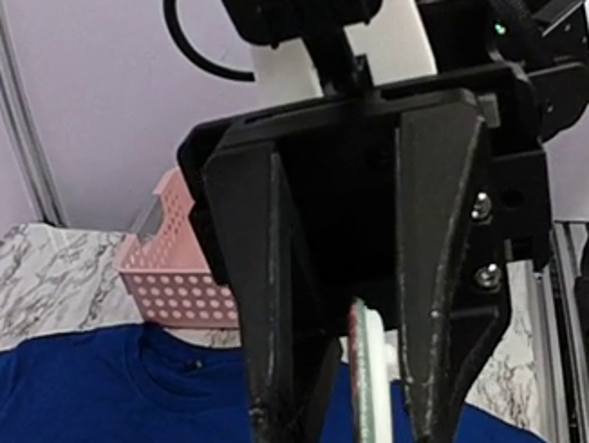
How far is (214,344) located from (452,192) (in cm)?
51.3

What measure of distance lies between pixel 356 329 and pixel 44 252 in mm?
778

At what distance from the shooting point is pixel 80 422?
53.8 centimetres

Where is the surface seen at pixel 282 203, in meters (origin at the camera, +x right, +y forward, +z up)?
(-0.003, 0.143, 0.004)

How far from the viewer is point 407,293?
114 millimetres

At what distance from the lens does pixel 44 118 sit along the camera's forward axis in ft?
2.770

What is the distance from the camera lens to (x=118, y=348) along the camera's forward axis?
0.602 metres

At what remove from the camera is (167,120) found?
0.790 m

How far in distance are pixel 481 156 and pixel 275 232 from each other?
0.049 metres

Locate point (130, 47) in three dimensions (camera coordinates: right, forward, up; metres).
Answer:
(-0.211, 0.747, 0.216)

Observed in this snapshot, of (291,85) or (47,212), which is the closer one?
(291,85)

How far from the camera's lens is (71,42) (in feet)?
2.511

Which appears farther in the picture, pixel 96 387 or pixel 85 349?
pixel 85 349

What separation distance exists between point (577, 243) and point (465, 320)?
0.618m

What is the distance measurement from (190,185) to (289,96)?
0.039 meters

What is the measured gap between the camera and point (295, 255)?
0.491ft

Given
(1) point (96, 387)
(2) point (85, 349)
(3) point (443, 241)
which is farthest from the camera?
(2) point (85, 349)

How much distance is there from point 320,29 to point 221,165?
0.041 metres

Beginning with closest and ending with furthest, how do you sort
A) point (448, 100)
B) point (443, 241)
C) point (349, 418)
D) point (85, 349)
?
point (443, 241)
point (448, 100)
point (349, 418)
point (85, 349)

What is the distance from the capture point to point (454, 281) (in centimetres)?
11.7

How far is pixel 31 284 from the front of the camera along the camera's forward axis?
72.9 centimetres

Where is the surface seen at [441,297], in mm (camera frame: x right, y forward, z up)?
(27, 113, -14)

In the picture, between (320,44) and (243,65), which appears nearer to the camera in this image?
(320,44)
